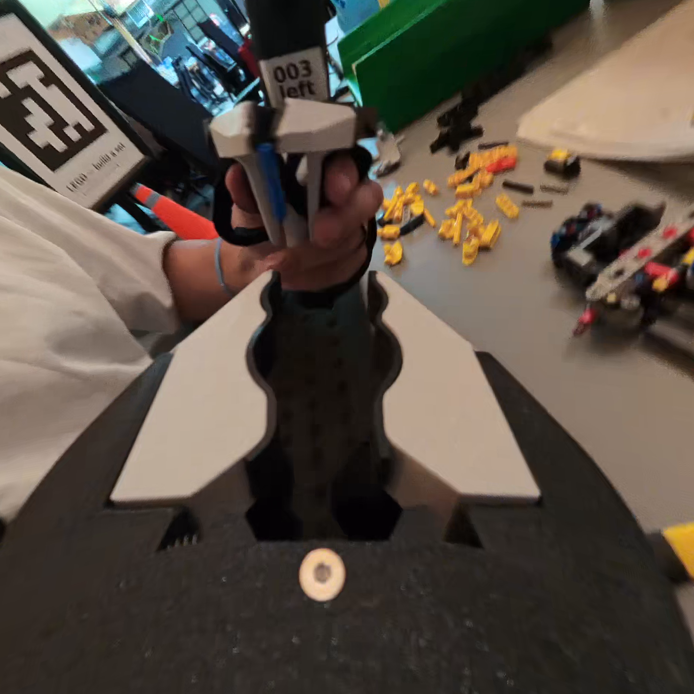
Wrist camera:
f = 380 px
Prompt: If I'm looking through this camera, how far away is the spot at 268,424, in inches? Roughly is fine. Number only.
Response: 3

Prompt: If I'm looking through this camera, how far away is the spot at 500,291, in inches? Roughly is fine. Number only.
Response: 10

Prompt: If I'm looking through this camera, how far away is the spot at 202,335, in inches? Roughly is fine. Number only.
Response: 4

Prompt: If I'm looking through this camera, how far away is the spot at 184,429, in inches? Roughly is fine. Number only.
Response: 3

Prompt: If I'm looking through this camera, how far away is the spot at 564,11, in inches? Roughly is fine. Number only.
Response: 17

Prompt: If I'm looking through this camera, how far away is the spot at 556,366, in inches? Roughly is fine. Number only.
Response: 9

